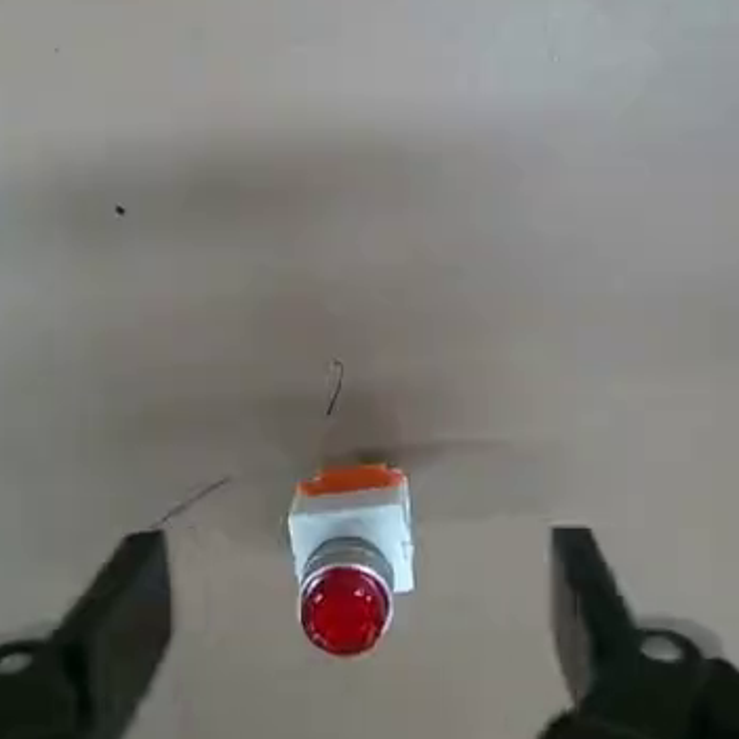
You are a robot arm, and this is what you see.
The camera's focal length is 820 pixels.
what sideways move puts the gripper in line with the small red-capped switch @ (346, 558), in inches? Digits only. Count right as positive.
-0.4
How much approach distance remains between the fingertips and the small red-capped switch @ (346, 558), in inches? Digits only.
3.0
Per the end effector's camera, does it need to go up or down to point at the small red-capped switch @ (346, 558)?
down
